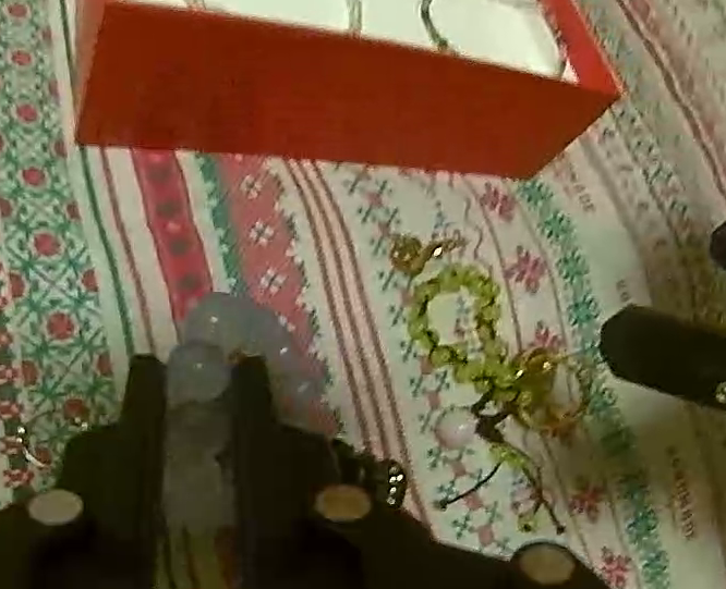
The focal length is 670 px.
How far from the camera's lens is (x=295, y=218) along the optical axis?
0.664 ft

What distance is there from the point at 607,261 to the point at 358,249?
117 millimetres

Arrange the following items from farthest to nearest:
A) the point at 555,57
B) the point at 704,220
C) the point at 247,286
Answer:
the point at 704,220
the point at 555,57
the point at 247,286

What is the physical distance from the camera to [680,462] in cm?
24.5

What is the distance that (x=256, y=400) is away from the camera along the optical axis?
106 mm

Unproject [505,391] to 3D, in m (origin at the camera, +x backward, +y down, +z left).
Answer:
(-0.218, 0.032, -0.048)

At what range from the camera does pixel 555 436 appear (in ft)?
0.731

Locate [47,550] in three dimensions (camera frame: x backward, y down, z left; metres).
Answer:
(-0.069, 0.032, 0.035)

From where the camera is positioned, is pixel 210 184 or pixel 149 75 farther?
pixel 210 184

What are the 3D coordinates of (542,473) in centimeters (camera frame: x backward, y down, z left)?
(-21.4, 5.9, -6.2)

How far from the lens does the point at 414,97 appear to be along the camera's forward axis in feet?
0.638

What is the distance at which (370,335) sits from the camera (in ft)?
0.657

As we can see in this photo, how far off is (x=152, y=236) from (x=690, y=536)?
23.1 cm

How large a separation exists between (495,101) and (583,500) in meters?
0.137

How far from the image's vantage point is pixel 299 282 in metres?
0.196

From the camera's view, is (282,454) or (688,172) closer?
(282,454)

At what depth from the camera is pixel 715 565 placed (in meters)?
0.235

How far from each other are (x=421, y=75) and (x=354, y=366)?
0.085 m

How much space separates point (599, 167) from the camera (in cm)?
28.7

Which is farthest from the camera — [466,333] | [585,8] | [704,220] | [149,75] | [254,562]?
[585,8]

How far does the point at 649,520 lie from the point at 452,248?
129mm

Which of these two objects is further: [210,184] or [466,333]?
[466,333]

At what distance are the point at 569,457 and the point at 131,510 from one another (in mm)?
178
